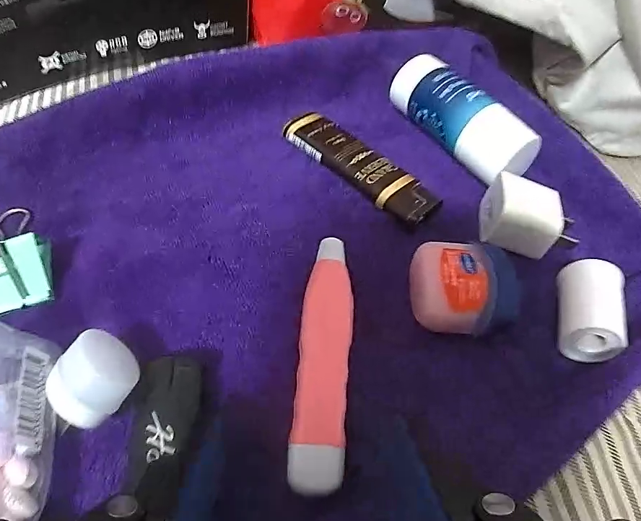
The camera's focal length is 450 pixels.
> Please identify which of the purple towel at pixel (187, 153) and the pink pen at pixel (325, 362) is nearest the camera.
It's the pink pen.
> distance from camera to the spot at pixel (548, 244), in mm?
That's 169 mm.
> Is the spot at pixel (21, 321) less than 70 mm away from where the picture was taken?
No.
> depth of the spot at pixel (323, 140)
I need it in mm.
It's 194 mm away.
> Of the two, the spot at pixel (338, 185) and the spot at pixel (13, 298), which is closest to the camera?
It looks like the spot at pixel (13, 298) is nearer.
